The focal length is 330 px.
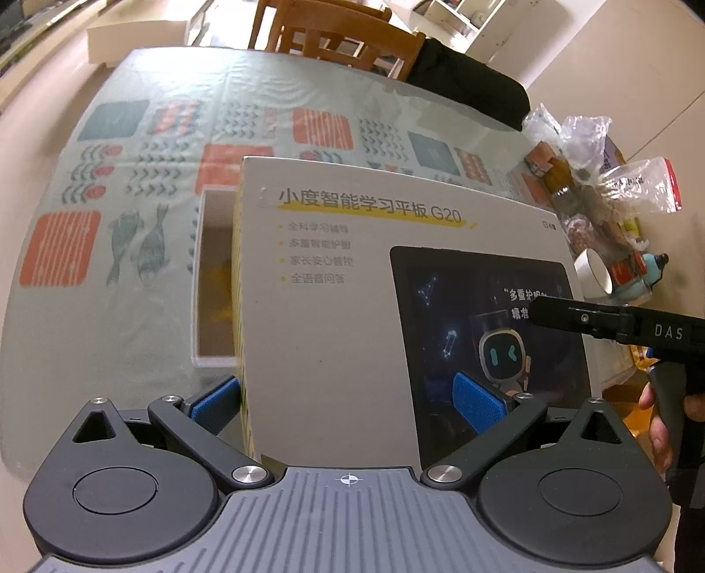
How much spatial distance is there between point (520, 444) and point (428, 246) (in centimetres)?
10.6

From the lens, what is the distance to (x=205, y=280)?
12.47 inches

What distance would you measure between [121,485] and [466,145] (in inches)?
31.03

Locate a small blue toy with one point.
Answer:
(651, 269)

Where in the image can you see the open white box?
(213, 282)

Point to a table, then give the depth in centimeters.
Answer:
(131, 308), 28.1 centimeters

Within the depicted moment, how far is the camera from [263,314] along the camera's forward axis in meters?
0.125

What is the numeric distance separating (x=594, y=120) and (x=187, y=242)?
906 mm

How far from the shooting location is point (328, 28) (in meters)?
0.645

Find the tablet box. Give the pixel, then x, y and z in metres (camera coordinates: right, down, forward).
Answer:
[352,286], at (0.001, -0.007, 0.139)

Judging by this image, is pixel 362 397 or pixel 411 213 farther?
pixel 411 213

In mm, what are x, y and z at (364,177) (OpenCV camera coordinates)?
(7, -61, 155)

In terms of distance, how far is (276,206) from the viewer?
0.137m

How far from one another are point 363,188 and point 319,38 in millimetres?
829

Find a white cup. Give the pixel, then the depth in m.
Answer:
(594, 271), 0.600 m

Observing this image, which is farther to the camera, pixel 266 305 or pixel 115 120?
pixel 115 120

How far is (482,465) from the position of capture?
2.44 inches

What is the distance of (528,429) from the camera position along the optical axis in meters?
0.078

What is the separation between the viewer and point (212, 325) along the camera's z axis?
11.89 inches

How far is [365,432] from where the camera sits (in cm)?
12.5

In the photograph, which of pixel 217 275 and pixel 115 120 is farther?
pixel 115 120

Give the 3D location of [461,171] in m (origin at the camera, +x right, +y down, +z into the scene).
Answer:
(0.223, -0.258, 0.592)
